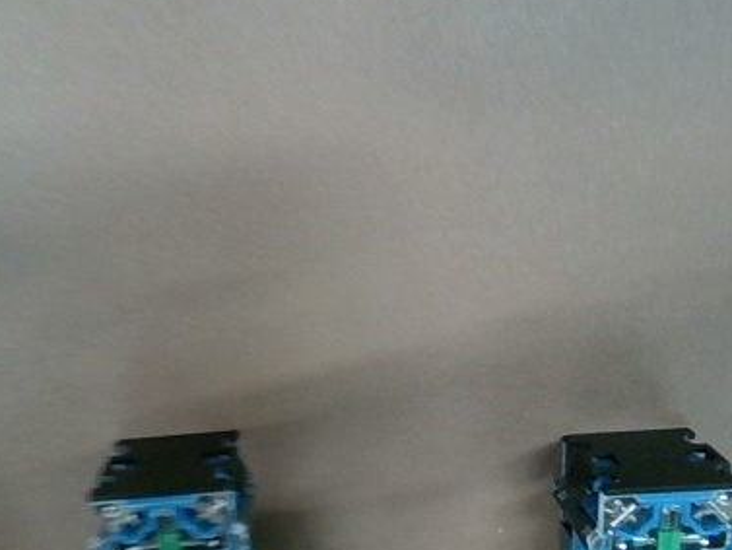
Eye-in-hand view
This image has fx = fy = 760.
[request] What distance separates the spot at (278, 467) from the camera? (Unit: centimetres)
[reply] 19.3 centimeters, roughly.
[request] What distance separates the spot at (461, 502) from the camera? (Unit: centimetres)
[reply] 20.0 centimeters, roughly.
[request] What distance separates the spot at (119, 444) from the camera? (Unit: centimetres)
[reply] 18.4 centimeters, roughly.
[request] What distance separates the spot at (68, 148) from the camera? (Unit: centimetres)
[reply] 16.4 centimeters, roughly.
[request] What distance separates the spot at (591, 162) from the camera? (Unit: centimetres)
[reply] 17.6 centimeters, roughly.
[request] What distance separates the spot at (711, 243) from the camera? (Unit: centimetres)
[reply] 18.5 centimeters, roughly.
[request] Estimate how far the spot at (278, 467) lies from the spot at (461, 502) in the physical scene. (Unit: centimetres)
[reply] roughly 4.9 centimeters
